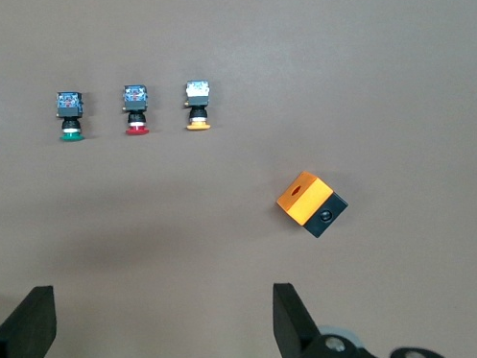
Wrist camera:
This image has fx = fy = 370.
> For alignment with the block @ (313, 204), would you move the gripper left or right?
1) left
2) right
2
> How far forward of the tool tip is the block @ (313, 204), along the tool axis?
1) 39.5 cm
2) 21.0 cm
1
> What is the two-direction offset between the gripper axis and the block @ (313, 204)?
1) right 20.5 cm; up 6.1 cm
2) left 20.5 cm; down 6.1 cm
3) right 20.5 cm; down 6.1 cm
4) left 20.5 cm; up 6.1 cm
3
